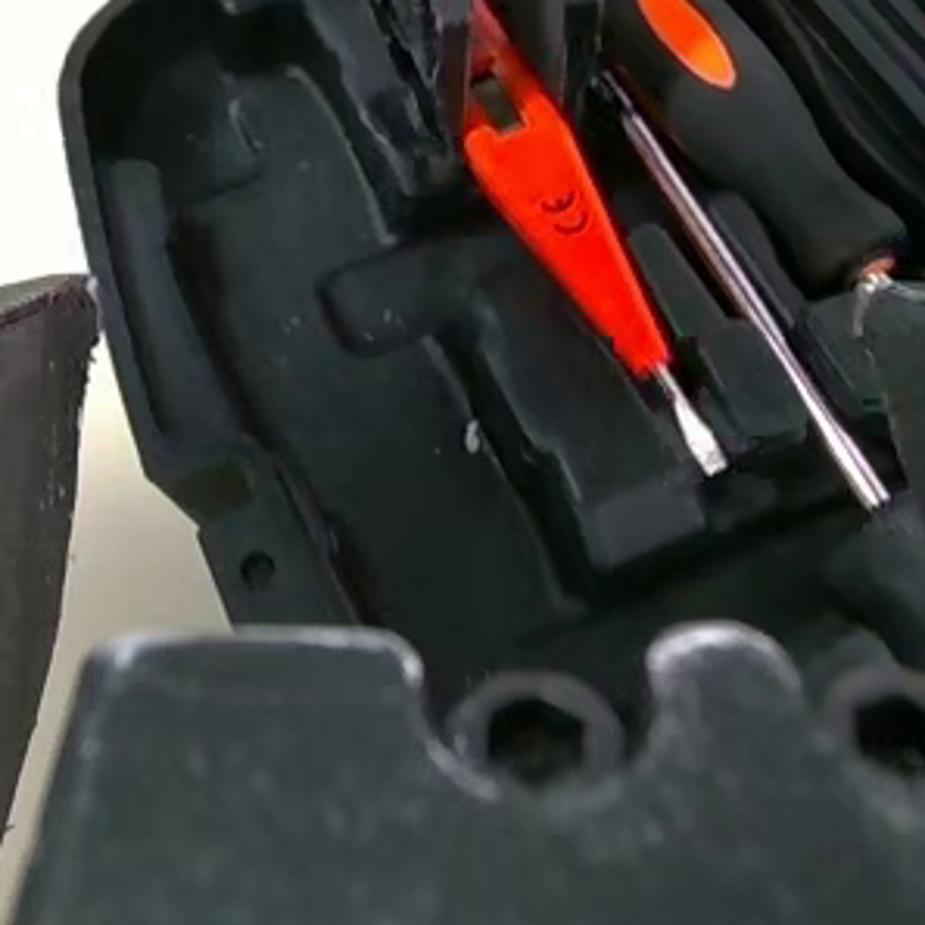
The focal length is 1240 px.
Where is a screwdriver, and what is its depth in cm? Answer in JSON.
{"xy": [702, 70], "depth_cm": 22.4}
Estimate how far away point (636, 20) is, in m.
0.23
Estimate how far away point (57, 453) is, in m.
0.09
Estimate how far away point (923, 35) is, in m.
0.22
